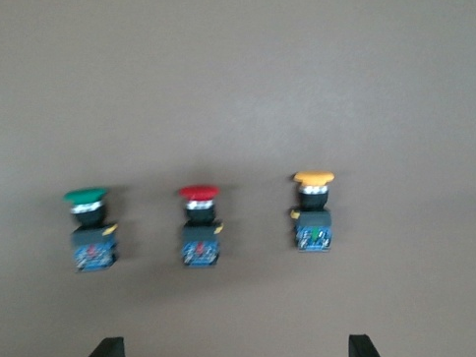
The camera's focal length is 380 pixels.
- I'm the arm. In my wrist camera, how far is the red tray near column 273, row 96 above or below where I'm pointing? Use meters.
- Not in frame
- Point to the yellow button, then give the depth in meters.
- column 314, row 211, 0.389 m
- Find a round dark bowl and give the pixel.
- Not in frame
